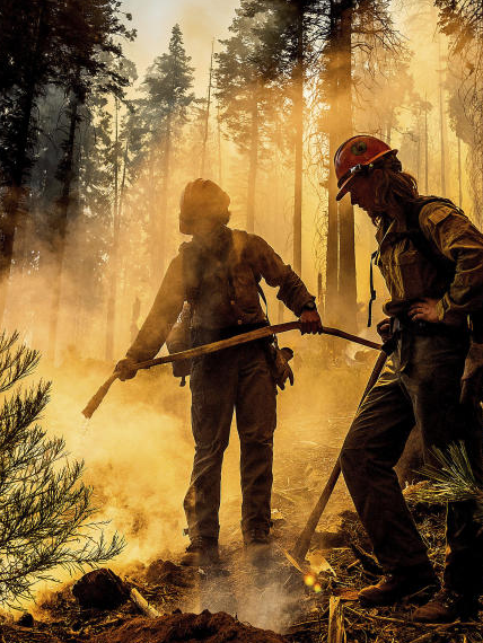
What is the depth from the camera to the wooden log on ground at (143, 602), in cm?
315.8
